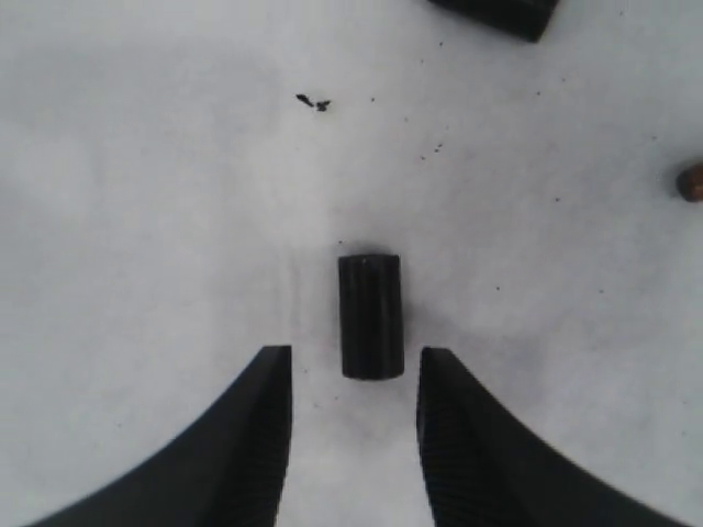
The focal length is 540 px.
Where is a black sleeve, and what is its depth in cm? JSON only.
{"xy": [370, 316], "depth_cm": 14.5}
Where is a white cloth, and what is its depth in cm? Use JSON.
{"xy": [166, 198], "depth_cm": 16.8}
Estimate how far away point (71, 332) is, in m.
0.17
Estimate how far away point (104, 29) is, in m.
0.17
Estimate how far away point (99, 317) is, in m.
0.17
